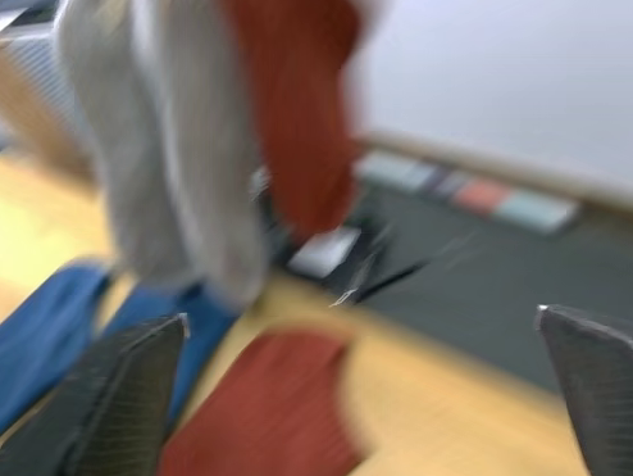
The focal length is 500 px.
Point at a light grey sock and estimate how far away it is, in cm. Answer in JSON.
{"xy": [185, 49], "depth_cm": 21.1}
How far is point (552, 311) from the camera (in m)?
0.101
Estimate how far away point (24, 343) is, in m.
0.331
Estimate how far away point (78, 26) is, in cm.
21.8
